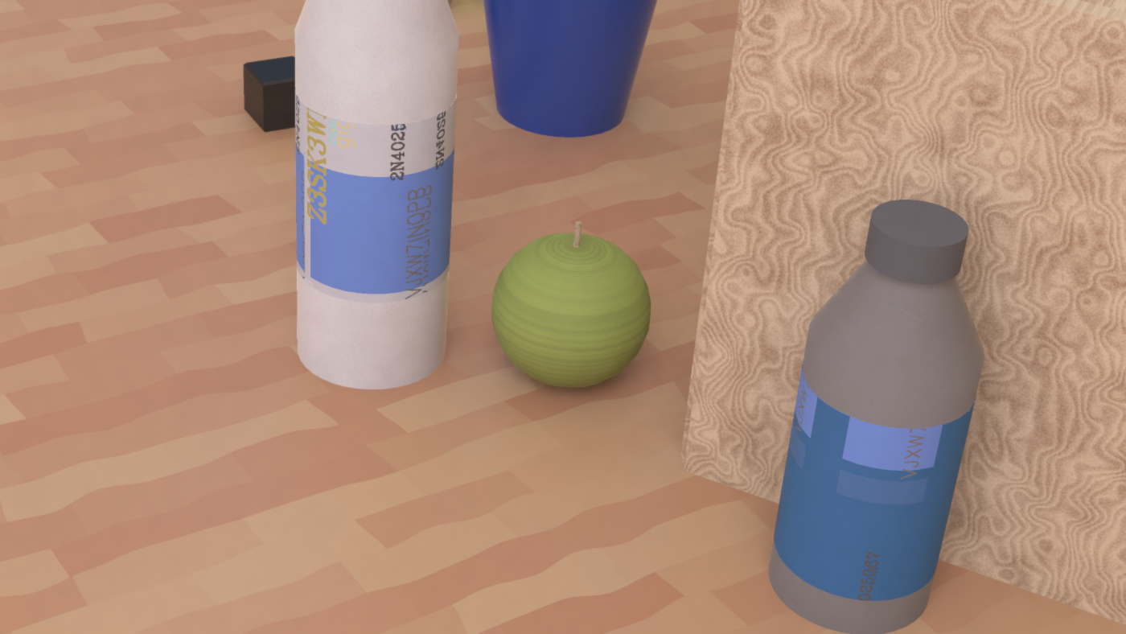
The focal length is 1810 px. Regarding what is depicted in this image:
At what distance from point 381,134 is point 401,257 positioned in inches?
2.08

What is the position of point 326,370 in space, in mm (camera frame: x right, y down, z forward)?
(-93, 21, 710)

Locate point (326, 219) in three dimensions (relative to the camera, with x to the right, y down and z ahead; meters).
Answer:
(-0.088, -0.037, 0.675)

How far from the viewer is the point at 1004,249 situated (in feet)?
1.898

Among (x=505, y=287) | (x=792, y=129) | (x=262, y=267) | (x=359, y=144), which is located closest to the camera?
(x=792, y=129)

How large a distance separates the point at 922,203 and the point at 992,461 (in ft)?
0.340

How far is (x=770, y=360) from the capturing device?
639 millimetres

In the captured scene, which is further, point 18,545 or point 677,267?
point 677,267

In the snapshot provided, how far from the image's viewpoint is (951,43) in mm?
555

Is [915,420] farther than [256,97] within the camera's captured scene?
No

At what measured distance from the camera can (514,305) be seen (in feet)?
2.275

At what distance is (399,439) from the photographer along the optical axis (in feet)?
2.241

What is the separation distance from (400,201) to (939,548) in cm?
23.1

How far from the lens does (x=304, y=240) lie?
0.690 metres

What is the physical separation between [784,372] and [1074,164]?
0.435 feet

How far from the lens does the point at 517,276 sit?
27.42 inches

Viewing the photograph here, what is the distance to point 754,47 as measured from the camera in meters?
0.587

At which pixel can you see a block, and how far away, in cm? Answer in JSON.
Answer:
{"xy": [270, 92], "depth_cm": 88.3}
